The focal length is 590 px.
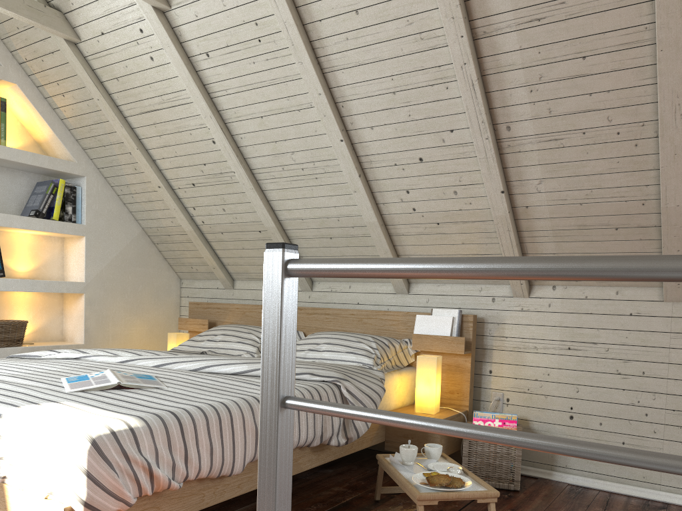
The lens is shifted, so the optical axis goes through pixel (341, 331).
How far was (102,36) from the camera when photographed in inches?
101

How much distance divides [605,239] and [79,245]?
272 centimetres

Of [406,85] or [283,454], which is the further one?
[406,85]

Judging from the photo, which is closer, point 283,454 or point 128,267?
point 283,454

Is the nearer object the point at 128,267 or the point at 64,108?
the point at 64,108

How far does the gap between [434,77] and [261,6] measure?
689 millimetres

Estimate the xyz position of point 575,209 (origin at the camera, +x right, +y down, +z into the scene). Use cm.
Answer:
(89, -46, 223)

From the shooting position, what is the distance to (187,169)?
2998 mm

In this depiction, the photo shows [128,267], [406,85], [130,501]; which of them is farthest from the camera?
[128,267]

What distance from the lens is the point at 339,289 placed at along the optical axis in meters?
3.18

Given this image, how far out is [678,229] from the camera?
2.07m

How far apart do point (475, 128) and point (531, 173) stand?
28 centimetres

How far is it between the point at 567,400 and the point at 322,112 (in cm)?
159

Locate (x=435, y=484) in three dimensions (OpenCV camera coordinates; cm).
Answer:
(29, 47, 181)

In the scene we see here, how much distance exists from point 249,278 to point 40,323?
120 cm

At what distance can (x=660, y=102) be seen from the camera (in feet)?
5.84

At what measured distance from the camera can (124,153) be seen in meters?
3.12

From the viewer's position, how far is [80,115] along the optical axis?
303 centimetres

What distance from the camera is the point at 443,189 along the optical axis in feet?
7.93

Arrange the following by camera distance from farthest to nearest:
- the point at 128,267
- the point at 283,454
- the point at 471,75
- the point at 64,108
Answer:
the point at 128,267, the point at 64,108, the point at 471,75, the point at 283,454

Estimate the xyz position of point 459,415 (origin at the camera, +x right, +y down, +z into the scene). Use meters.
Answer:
(0.53, 0.37, 2.61)

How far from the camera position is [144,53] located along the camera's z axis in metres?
2.54

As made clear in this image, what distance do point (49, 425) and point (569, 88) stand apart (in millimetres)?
1823
